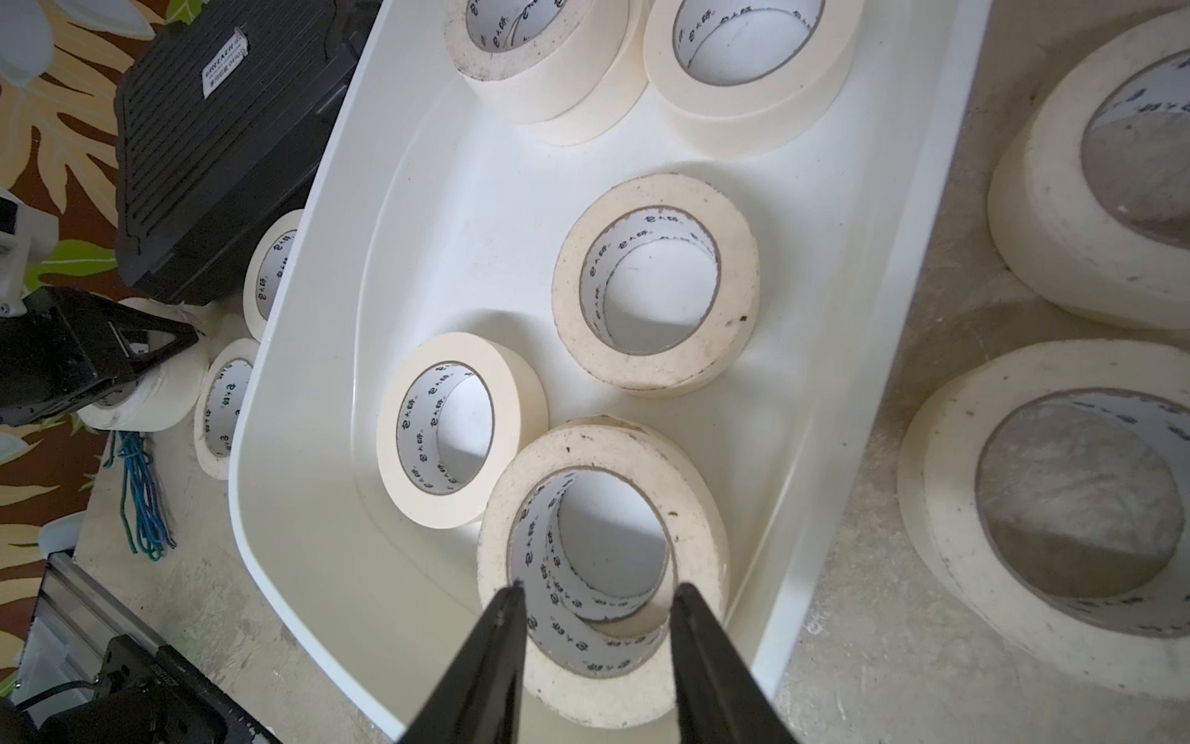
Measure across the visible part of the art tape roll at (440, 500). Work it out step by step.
True span ≈ 12.1 cm
Edge pixels: (393, 501), (509, 350)
Span in pixels = √((509 − 393)² + (501 − 350)²) = 190 px
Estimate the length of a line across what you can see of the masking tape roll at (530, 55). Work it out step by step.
True span ≈ 10.0 cm
Edge pixels: (453, 62), (611, 62)
Span in pixels = 611 − 453 = 158 px
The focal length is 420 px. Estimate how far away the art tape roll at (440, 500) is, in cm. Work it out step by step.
Distance from the camera = focal length × true span / span in pixels = 420 × 12.1 / 190 = 26.7 cm
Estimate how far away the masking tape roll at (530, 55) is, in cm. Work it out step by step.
Distance from the camera = focal length × true span / span in pixels = 420 × 10.0 / 158 = 26.6 cm
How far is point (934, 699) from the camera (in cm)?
18.9
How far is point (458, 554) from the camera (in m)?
0.29
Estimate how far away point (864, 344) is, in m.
0.14
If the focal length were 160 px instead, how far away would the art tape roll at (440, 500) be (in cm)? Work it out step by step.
Distance from the camera = focal length × true span / span in pixels = 160 × 12.1 / 190 = 10.2 cm
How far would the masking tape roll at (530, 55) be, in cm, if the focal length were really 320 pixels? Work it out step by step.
Distance from the camera = focal length × true span / span in pixels = 320 × 10.0 / 158 = 20.3 cm
